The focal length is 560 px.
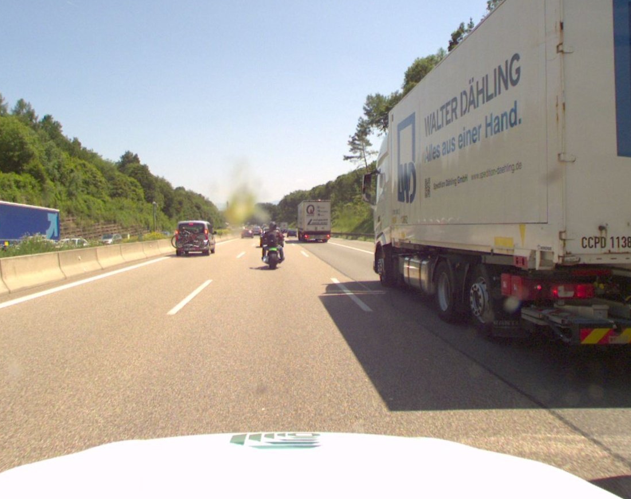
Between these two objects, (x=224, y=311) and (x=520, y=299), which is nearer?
(x=520, y=299)

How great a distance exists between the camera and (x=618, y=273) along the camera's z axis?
5318 millimetres

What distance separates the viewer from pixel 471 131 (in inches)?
290

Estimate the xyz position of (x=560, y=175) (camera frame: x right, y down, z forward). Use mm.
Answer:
(2177, -665, 5180)

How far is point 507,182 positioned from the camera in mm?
6338

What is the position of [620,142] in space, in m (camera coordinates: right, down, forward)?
(2.40, -0.85, 4.62)

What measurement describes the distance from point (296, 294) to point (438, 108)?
17.0 ft

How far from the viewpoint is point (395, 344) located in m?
7.13

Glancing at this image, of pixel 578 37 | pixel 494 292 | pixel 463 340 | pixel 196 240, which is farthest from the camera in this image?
pixel 196 240

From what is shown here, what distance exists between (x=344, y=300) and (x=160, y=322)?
387 cm

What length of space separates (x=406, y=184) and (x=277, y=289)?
4014 millimetres

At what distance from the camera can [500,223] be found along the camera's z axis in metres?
6.55

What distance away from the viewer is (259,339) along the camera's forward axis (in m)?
7.40

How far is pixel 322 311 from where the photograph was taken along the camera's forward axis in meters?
9.81

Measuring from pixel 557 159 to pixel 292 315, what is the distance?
5.28m

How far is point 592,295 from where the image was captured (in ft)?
16.5

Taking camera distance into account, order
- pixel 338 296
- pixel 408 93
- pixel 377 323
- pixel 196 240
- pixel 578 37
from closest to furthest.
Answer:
pixel 578 37
pixel 377 323
pixel 408 93
pixel 338 296
pixel 196 240

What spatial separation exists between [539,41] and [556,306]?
2.51 meters

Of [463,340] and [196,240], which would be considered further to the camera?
[196,240]

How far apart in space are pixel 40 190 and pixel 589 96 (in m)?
76.2

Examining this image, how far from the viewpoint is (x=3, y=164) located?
70490mm

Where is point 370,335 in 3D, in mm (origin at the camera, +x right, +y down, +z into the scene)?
(711, 1138, 7653)
